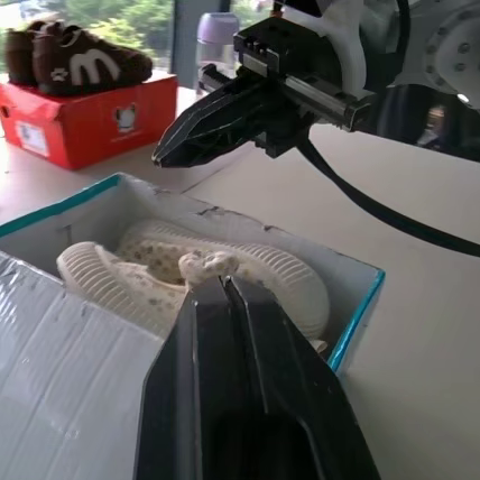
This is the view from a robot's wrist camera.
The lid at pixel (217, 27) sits 66.7 centimetres from the camera.
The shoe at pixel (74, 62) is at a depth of 52.5 centimetres.
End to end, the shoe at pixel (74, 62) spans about 13.3 centimetres.
